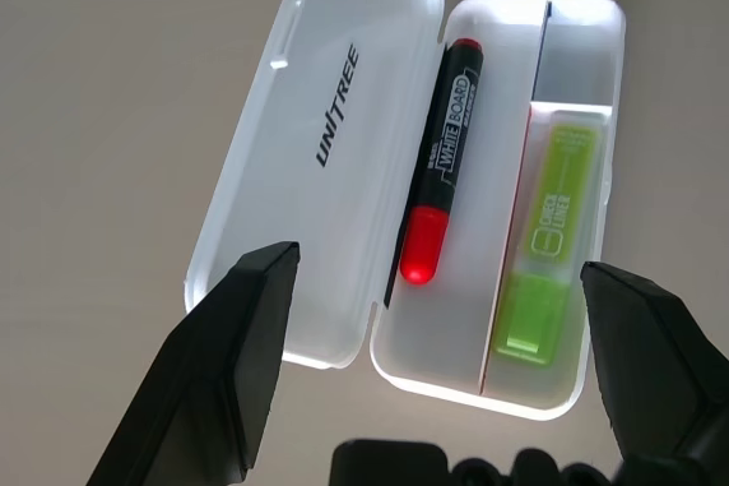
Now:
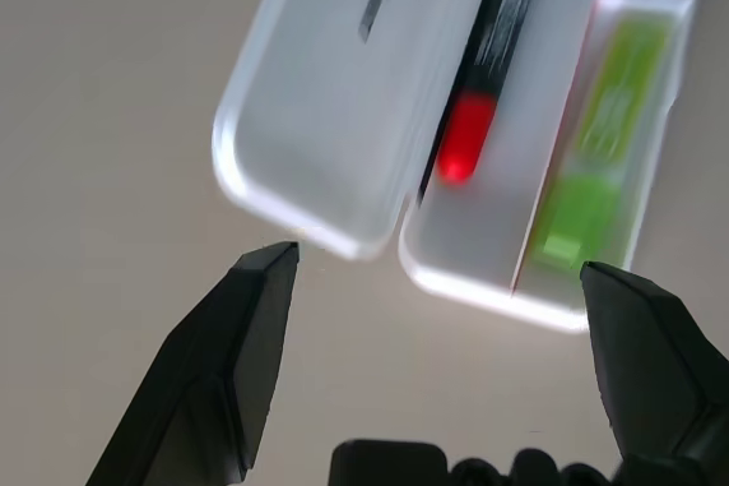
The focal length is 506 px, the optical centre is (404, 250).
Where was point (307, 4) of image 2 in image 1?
[268, 148]
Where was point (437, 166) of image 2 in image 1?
[400, 272]
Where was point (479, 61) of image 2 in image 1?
[431, 169]
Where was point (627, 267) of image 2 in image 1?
[585, 355]
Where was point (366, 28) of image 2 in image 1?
[324, 152]
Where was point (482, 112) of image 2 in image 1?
[437, 219]
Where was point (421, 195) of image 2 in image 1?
[387, 301]
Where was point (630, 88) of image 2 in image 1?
[568, 190]
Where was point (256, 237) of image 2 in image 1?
hidden
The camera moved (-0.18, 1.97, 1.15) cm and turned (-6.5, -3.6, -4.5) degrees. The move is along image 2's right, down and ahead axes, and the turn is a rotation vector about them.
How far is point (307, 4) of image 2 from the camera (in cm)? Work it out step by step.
Same point in image 1: (268, 148)
Lens distortion: small
Corrected for the turn = (268, 148) rotated by (6.5, 3.6, 4.5) degrees = (309, 79)
Shift in y = 79 - 4 = 75 px
Pixels from centre = 79 - 250 = -171 px
Depth = (focal length * move down - pixels from centre * move ahead) / shift = (506 * 1.97 - (-171) * 1.15) / 75 = (996.82 - (-196.65)) / 75 = 1193.47 / 75 = 15.9 cm
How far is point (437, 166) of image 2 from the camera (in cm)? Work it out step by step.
Same point in image 1: (400, 272)
Lens distortion: small
Corrected for the turn = (400, 272) rotated by (6.5, 3.6, 4.5) degrees = (432, 215)
Shift in y = 215 - 166 = 49 px
Pixels from centre = 215 - 250 = -35 px
Depth = (focal length * move down - pixels from centre * move ahead) / shift = (506 * 1.97 - (-35) * 1.15) / 49 = (996.82 - (-40.25)) / 49 = 1037.07 / 49 = 21.2 cm
